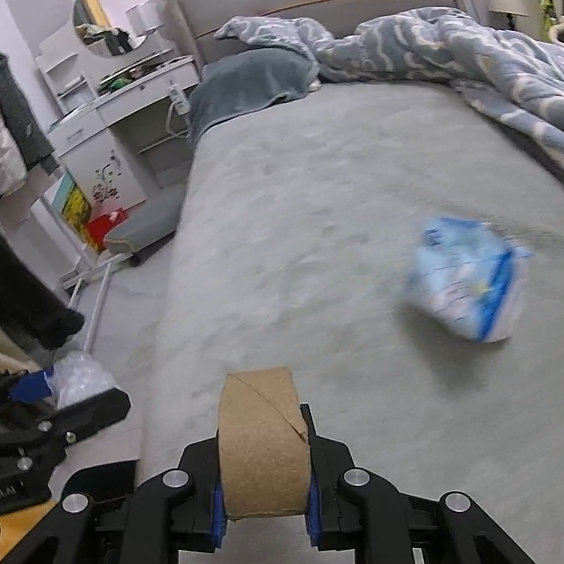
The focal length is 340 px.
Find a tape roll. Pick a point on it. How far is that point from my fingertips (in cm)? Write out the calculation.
Where the fingertips would meet: pixel (268, 419), depth ~ 12.9 cm
Tape roll: pixel (261, 426), depth ~ 8.4 cm
Forward = object depth - fingertip depth = 8.4 - 12.9 = -4.5 cm
Right of the fingertips ~ -0.2 cm
Down from the fingertips ~ -1.1 cm
Distance = sqrt(forward**2 + right**2 + down**2) = sqrt((-4.5)**2 + (-0.2)**2 + (-1.1)**2) = 4.6 cm
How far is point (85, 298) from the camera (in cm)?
123.4
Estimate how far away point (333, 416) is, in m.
0.18
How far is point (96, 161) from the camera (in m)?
1.33
